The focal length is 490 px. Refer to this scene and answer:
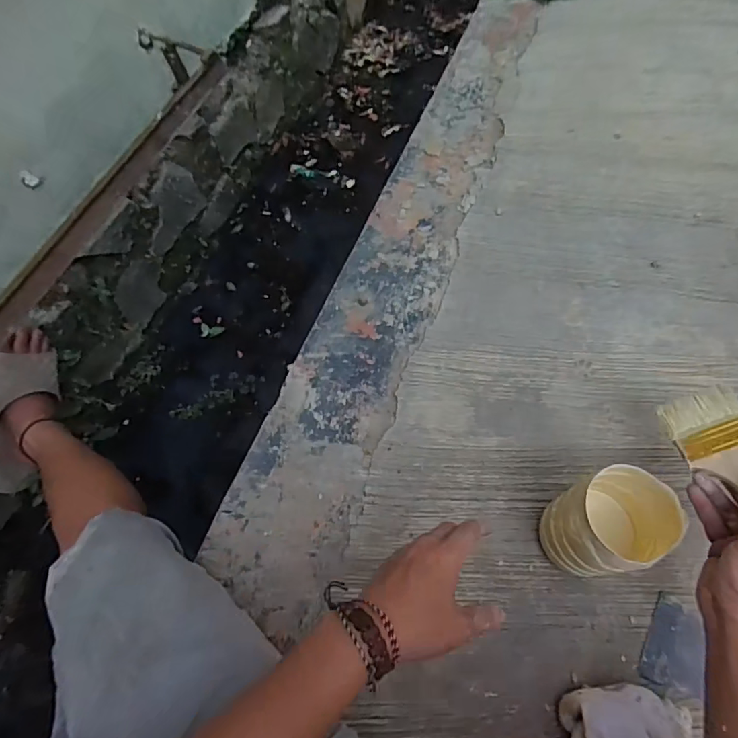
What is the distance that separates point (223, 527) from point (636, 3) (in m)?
1.220

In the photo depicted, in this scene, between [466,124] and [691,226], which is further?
[466,124]

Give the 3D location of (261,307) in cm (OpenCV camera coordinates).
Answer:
(-22.3, -13.0, 107.2)

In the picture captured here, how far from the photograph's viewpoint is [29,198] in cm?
79.4

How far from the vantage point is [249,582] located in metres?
0.545

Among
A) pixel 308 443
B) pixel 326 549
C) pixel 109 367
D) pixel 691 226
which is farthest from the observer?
pixel 109 367

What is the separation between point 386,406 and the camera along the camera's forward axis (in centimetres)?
62.8

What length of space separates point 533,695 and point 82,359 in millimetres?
864

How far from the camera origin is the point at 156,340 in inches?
41.38

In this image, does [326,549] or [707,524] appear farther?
[326,549]

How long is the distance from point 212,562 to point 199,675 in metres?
0.173

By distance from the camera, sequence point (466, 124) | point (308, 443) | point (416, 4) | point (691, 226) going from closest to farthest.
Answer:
1. point (308, 443)
2. point (691, 226)
3. point (466, 124)
4. point (416, 4)

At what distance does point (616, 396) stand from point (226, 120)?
97.0cm

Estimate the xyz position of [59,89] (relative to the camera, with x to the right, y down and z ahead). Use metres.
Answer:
(-0.461, -0.419, 0.793)

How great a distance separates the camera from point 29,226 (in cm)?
80.4

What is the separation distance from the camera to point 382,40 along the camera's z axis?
4.860 ft

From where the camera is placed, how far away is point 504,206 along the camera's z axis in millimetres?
765

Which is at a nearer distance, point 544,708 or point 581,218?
point 544,708

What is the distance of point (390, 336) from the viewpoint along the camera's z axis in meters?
0.681

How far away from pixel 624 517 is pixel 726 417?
13.7 centimetres

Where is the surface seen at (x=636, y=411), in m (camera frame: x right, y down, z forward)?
(0.327, 0.051, 0.568)

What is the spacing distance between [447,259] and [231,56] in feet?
2.541

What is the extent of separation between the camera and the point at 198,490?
912 mm
